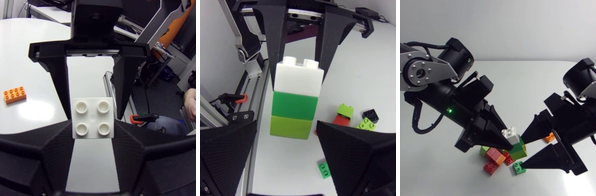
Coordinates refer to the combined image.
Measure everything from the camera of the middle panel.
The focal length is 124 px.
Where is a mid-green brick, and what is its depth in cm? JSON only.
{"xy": [293, 105], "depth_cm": 8.6}
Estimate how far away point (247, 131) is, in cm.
9.7
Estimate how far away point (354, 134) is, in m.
0.063
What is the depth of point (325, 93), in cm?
34.6
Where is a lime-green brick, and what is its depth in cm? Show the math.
Position in the image: (292, 127)
Endpoints: (270, 125), (310, 130)
Span in pixels = √((310 − 270)² + (130 − 125)²) = 40 px
True span ≈ 3.1 cm
Distance from the camera = focal length × true span / span in pixels = 124 × 3.1 / 40 = 9.6 cm
